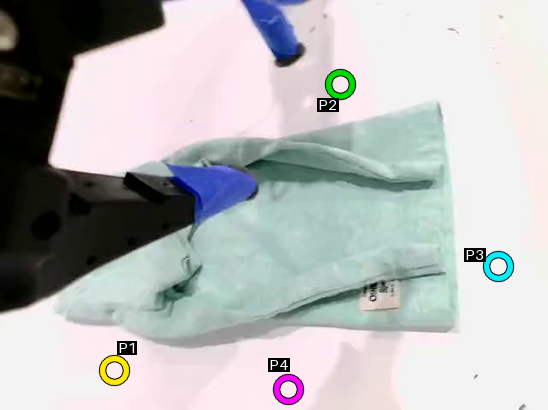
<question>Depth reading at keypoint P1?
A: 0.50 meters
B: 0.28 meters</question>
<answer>B</answer>
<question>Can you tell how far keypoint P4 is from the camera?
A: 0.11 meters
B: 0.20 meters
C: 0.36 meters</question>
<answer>B</answer>
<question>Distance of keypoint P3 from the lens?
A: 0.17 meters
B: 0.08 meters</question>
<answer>A</answer>
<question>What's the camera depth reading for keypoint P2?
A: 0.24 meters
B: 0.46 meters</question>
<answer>A</answer>
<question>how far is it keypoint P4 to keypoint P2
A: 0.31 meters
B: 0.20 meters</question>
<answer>B</answer>
